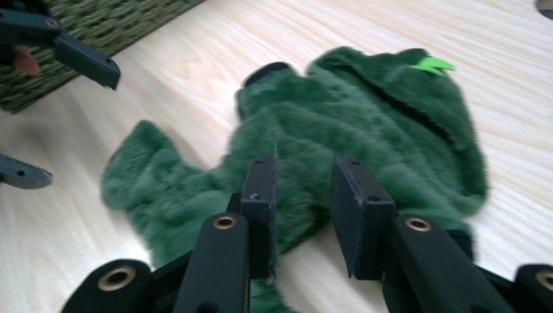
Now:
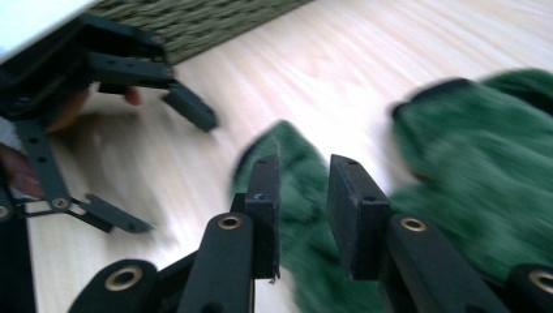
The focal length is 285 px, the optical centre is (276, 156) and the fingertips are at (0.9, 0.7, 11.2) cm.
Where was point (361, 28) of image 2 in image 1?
[228, 29]
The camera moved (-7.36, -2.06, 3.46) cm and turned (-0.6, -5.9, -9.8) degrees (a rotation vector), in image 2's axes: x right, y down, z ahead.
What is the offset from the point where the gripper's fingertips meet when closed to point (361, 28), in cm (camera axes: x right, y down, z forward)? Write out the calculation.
In image 1: (228, 29)
Lens distortion: small
Corrected for the turn = (228, 29) rotated by (0.6, 5.9, 9.8) degrees = (280, 23)
Disparity in x = 280 − 361 = -81 px
Pixels from centre = 280 − 276 = 4 px
Depth = (focal length × move right − pixels from centre × move ahead) / disparity = (285 × (-7.36) − 4 × 3.46) / (-81) = (-2097.6 − 13.84) / (-81) = -2111.44 / (-81) = 26.1 cm
Right of the camera ≈ 7.9 cm
Down from the camera ≈ -11.8 cm
From the fingertips = (right, down, depth) − fingertips = (7.9, -11.8, 26.1) − (0.9, 0.7, 11.2) = (7.0, -12.5, 14.9) cm
If I closed now, would that point be between the fingertips? no
